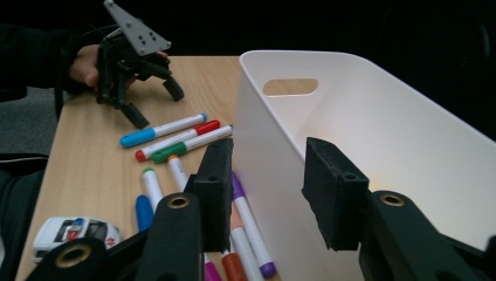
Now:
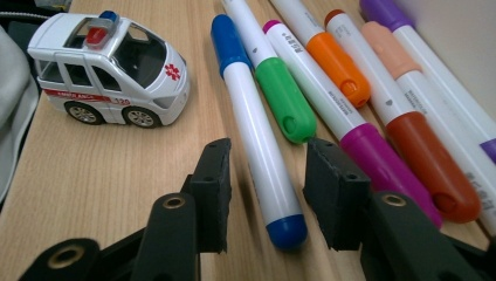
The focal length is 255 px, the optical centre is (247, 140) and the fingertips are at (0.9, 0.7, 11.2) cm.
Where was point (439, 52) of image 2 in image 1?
[254, 213]
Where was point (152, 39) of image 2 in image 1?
[100, 222]
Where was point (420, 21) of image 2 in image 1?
[248, 193]
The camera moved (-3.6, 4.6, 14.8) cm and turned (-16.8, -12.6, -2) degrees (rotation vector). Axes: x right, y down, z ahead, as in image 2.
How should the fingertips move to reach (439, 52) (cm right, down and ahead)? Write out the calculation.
In image 1: (254, 213)
Lens distortion: small
Corrected for the turn = (254, 213) rotated by (16.8, 12.6, 2) degrees = (309, 138)
Disparity in x = 309 − 439 = -130 px
Pixels from centre = 309 − 247 = 62 px
Depth = (focal length × move right − pixels from centre × move ahead) / disparity = (255 × (-3.6) − 62 × 14.8) / (-130) = (-918 − 917.6) / (-130) = -1835.6 / (-130) = 14.1 cm
Right of the camera = (x − centre x) × depth / focal length = (439 − 247) × 14.1 / 255 = 10.6 cm
Down from the camera = (y − centre y) × depth / focal length = (52 − 140) × 14.1 / 255 = -4.9 cm
Offset = (right, down, depth) − fingertips = (10.6, -4.9, 14.1) − (0.9, 0.7, 11.2) = (9.7, -5.6, 2.9) cm
Between the fingers? no
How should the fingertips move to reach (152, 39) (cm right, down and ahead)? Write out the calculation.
In image 1: (100, 222)
Lens distortion: small
Corrected for the turn = (100, 222) rotated by (16.8, 12.6, 2) degrees = (171, 137)
Disparity in y = 137 − 39 = 98 px
Pixels from centre = 137 − 140 = -3 px
Depth = (focal length × move down − pixels from centre × move ahead) / disparity = (255 × 4.6 − (-3) × 14.8) / 98 = (1173 − (-44.4)) / 98 = 1217.4 / 98 = 12.4 cm
Right of the camera = (x − centre x) × depth / focal length = (152 − 247) × 12.4 / 255 = -4.6 cm
Down from the camera = (y − centre y) × depth / focal length = (39 − 140) × 12.4 / 255 = -4.9 cm
Offset = (right, down, depth) − fingertips = (-4.6, -4.9, 12.4) − (0.9, 0.7, 11.2) = (-5.5, -5.6, 1.2) cm
Between the fingers? no
